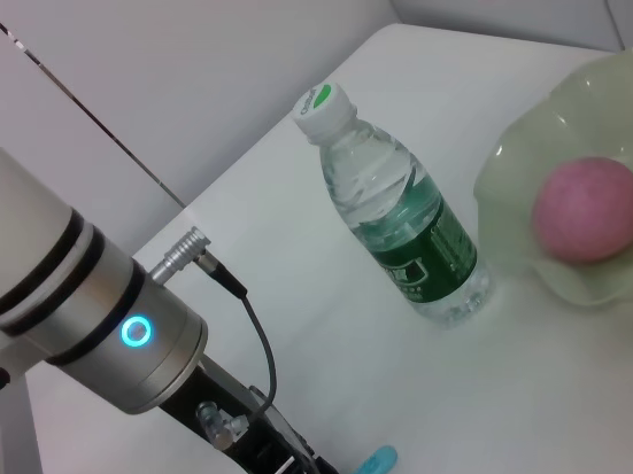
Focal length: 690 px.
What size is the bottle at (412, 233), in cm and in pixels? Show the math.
True size ≈ 17.7 cm
Edge pixels: (309, 92), (471, 313)
Size in pixels = √((471 - 309)² + (313 - 92)²) = 274 px
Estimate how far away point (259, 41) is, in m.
0.831
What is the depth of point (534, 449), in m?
0.374
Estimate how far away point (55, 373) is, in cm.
73.6
